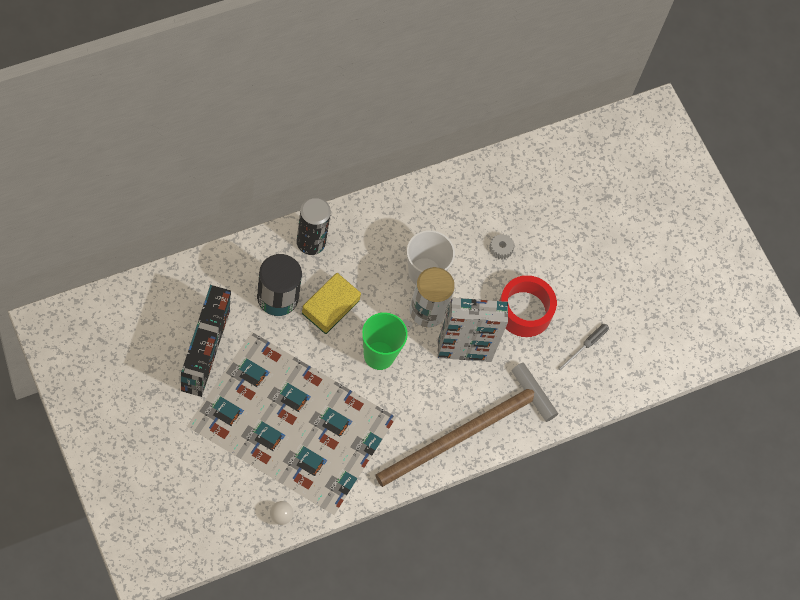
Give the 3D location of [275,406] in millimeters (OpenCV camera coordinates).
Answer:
(-216, 185, 3179)

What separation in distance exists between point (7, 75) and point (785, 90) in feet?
7.245

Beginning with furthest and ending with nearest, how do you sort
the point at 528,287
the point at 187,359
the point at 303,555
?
the point at 303,555, the point at 528,287, the point at 187,359

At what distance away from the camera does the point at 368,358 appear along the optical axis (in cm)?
319.0

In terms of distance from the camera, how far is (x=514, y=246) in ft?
10.934

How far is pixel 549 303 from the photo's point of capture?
326.9cm

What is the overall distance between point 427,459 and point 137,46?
2.883 ft

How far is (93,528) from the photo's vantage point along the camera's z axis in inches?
120.39

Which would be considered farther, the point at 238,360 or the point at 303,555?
the point at 303,555

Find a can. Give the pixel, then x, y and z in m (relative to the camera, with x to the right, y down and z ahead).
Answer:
[313, 226], at (-0.151, -0.128, 3.191)

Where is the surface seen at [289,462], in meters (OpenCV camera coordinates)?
(-0.189, 0.278, 3.141)

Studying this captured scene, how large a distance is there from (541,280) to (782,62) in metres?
1.370

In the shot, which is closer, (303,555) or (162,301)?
(162,301)

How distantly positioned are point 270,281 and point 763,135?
5.206 feet

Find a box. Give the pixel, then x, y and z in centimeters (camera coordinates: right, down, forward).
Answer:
(205, 341), at (-33.0, 7.0, 311.2)

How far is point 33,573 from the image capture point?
3.674m

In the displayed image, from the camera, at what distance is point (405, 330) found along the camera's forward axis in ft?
10.340

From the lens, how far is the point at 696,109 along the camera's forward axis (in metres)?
4.280

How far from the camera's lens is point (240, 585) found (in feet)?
12.171
